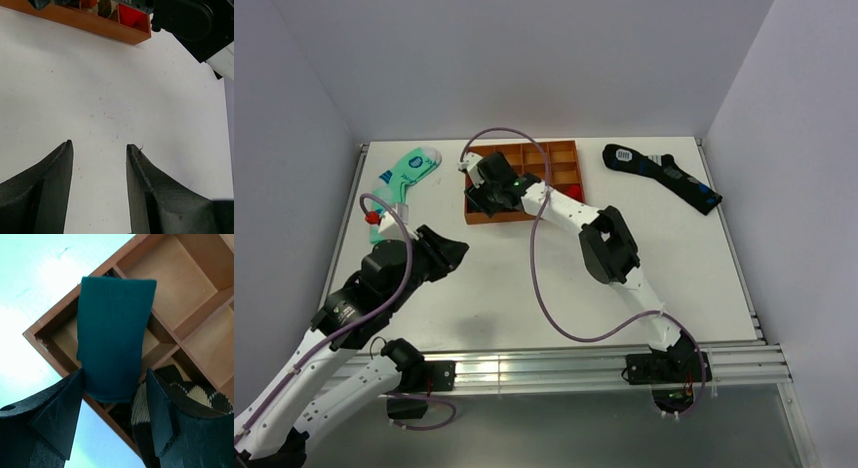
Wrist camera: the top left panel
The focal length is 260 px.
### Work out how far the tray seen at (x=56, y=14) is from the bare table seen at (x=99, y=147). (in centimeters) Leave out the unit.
23.3

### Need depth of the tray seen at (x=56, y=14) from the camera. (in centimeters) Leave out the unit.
41.3

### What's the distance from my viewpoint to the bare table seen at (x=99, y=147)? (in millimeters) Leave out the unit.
466

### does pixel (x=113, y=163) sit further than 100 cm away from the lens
No

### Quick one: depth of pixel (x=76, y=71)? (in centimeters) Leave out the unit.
45.2

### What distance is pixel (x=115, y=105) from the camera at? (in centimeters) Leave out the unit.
50.3

